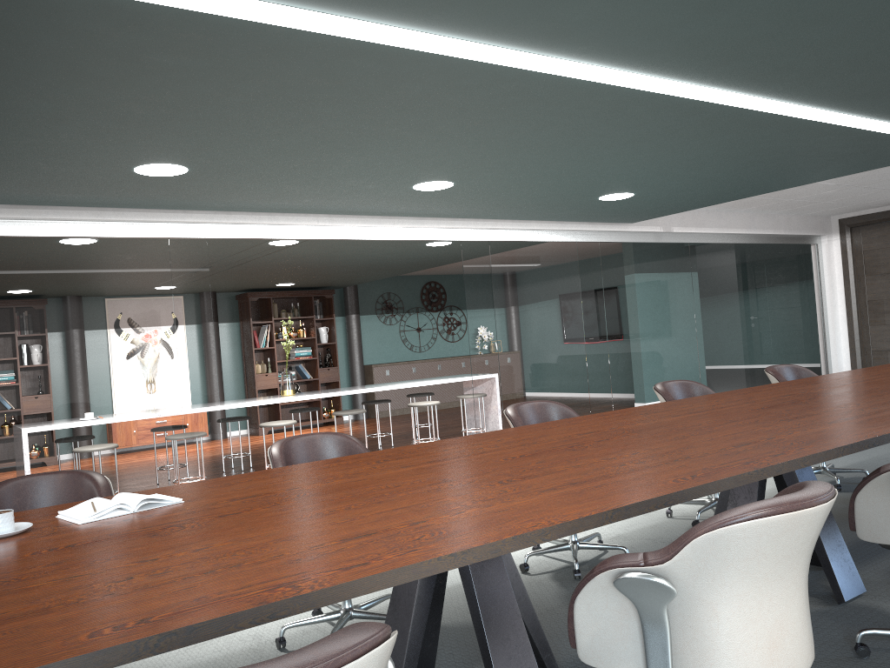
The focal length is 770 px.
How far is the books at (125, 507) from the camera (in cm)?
213.5
